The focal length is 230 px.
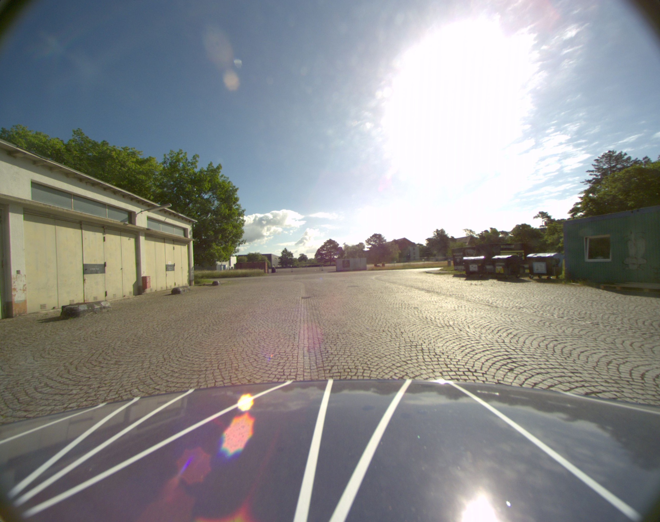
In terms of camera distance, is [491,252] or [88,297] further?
[491,252]

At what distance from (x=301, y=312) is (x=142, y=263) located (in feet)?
37.8

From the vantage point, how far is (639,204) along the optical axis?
2141 centimetres

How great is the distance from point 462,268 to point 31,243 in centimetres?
2492

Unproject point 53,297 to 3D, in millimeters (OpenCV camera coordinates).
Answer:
(-10714, 1292, 8930)

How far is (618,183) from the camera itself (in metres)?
24.7

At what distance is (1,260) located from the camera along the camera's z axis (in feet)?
24.4

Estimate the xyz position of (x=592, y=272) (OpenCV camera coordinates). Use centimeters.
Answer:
(1189, 41, 1057)

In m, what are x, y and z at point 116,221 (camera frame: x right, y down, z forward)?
(-11.28, -2.22, 12.19)

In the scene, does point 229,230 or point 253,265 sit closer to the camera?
point 229,230

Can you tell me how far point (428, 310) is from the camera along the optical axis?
723 cm

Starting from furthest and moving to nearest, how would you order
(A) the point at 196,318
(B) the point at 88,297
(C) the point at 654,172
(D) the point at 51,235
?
(C) the point at 654,172
(B) the point at 88,297
(D) the point at 51,235
(A) the point at 196,318

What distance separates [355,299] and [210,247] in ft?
61.9

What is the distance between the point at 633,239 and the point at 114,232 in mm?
23380

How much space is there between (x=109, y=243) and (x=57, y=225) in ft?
8.08

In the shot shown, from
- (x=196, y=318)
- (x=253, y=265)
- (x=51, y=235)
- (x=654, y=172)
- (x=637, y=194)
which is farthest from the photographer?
(x=253, y=265)

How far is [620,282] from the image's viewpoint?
9.68 metres

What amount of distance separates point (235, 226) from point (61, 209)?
17.0 m

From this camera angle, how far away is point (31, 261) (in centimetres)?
829

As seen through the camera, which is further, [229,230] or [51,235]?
[229,230]

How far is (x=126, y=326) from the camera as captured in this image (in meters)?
6.86

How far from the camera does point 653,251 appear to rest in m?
8.72

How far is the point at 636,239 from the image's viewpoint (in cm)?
912
